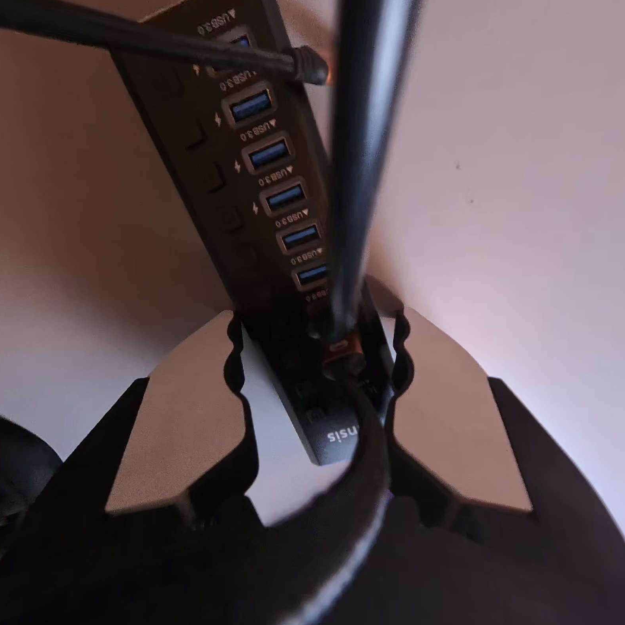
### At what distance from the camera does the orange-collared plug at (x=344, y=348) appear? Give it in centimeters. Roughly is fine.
approximately 12cm

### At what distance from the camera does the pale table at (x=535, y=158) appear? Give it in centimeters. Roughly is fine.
approximately 12cm

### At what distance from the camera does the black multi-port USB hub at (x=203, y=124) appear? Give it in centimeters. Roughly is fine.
approximately 10cm

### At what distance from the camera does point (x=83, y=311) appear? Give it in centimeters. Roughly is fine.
approximately 15cm

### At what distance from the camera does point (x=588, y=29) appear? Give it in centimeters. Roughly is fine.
approximately 11cm

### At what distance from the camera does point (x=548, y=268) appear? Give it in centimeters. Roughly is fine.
approximately 14cm

